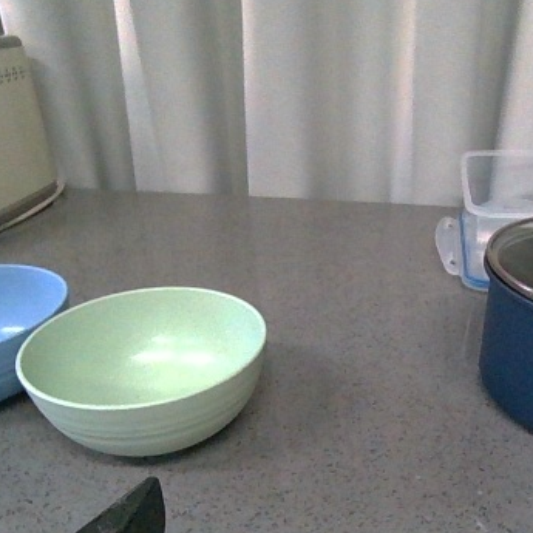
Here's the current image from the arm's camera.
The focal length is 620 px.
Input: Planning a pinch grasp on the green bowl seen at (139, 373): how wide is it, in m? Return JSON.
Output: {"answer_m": 0.129}
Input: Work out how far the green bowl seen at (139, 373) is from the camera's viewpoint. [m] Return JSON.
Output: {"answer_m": 0.406}
